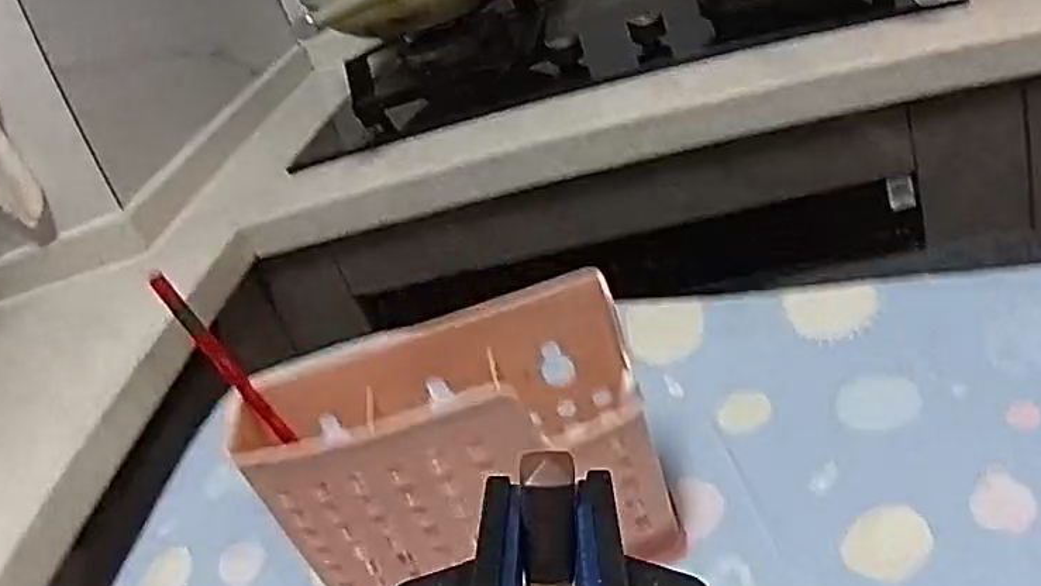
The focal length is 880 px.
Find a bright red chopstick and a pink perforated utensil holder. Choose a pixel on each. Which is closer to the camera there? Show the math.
Bright red chopstick: pixel (212, 351), depth ~ 40.7 cm
Pink perforated utensil holder: pixel (407, 421), depth ~ 35.8 cm
Comparison: 35.8 < 40.7
Closer: pink perforated utensil holder
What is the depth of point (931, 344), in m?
0.494
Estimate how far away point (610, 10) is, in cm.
108.7
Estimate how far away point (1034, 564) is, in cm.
35.1
